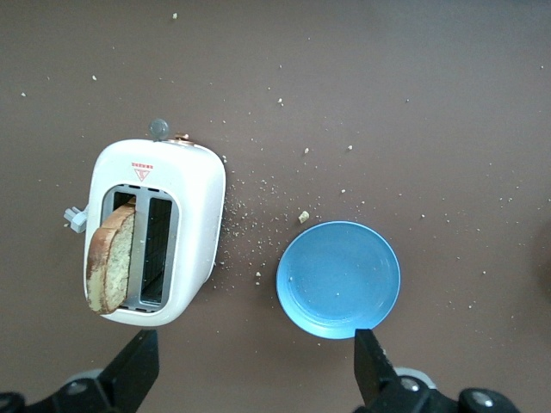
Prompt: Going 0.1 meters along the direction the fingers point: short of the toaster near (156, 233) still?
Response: yes

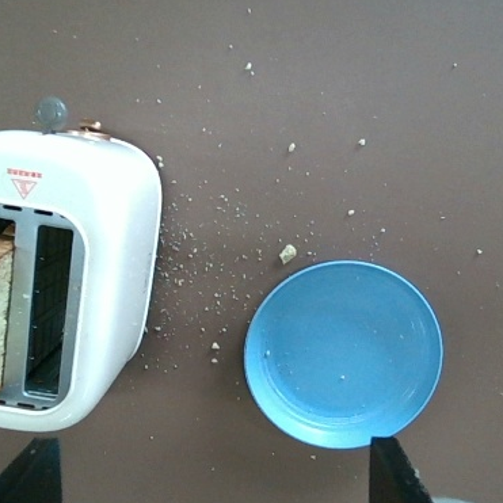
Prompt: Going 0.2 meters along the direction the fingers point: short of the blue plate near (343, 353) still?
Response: yes

